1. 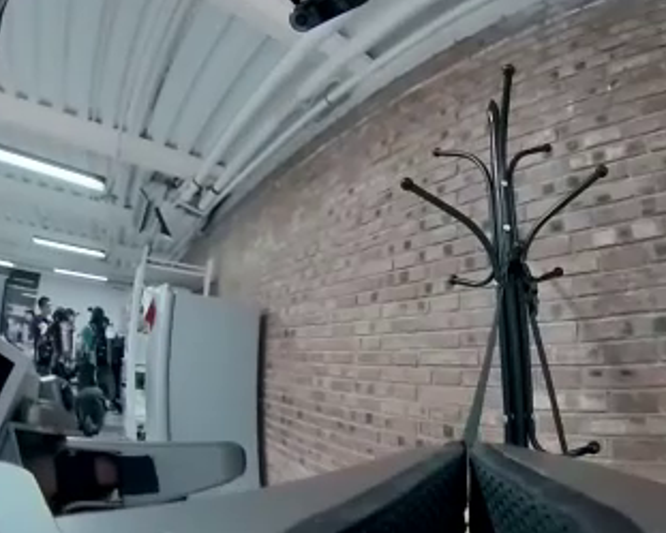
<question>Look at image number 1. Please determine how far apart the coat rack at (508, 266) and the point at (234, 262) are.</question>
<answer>2.55 m</answer>
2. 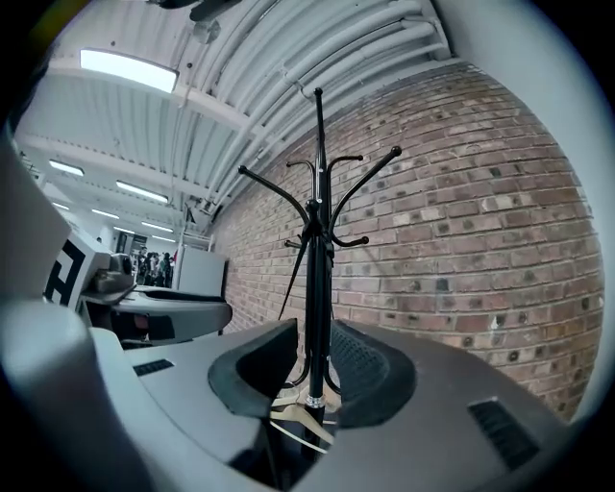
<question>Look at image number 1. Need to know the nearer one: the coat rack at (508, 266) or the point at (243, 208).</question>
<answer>the coat rack at (508, 266)</answer>
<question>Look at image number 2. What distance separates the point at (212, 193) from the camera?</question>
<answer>2.06 m</answer>
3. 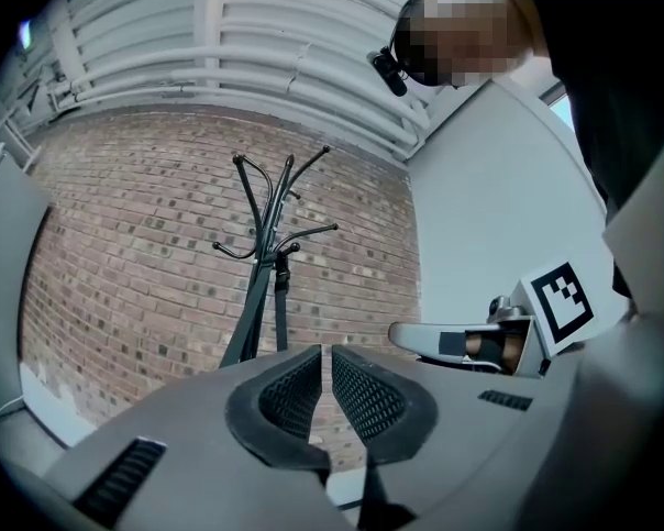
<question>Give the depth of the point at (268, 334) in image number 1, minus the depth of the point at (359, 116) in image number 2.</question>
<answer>1.28 m</answer>
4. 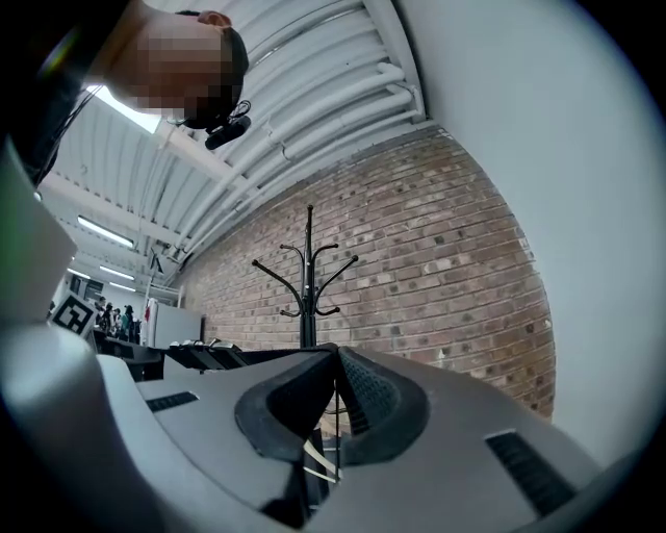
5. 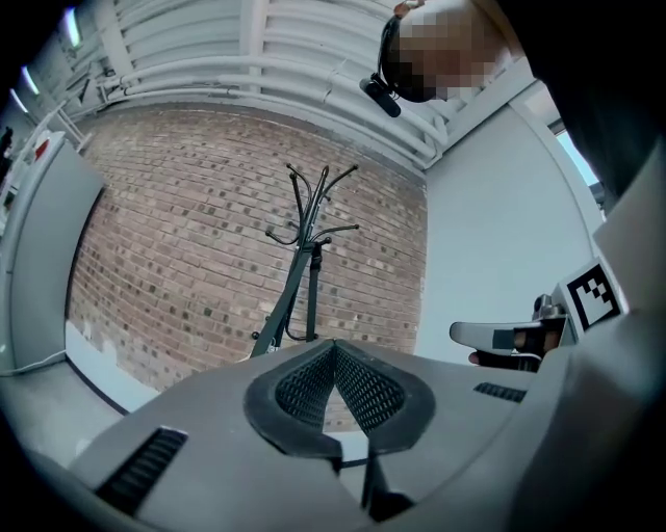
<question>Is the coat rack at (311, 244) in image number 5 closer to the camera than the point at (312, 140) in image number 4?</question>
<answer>yes</answer>
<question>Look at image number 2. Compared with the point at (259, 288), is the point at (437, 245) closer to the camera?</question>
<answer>yes</answer>
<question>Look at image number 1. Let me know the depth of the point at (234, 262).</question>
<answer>2.79 m</answer>
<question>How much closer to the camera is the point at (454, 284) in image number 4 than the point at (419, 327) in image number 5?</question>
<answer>0.44 m</answer>
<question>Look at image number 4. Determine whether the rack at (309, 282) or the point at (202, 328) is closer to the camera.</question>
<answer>the rack at (309, 282)</answer>
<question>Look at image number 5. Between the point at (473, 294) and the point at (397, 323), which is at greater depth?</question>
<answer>the point at (397, 323)</answer>
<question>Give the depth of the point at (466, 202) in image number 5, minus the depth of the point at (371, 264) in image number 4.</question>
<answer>0.14 m</answer>
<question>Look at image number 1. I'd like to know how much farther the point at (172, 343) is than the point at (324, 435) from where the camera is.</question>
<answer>0.30 m</answer>
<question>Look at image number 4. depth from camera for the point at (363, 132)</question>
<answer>0.90 m</answer>
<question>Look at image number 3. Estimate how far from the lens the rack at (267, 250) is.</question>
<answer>0.40 m</answer>
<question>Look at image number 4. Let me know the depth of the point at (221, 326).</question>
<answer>1.22 m</answer>
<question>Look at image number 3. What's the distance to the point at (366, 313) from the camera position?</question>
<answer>0.82 m</answer>
